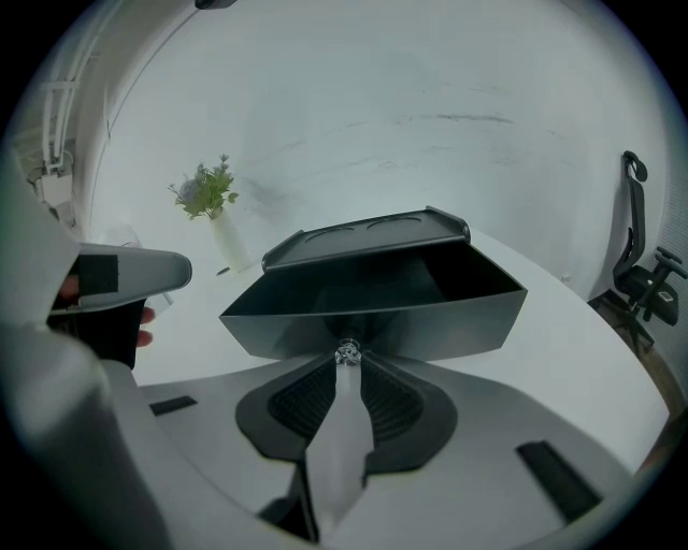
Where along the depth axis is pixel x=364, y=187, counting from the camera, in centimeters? 40.9
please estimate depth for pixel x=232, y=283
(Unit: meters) 0.380
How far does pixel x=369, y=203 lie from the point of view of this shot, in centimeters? 42.8
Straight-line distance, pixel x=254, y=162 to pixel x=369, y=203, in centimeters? 36.8
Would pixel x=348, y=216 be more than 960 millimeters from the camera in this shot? no
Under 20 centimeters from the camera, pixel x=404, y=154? no
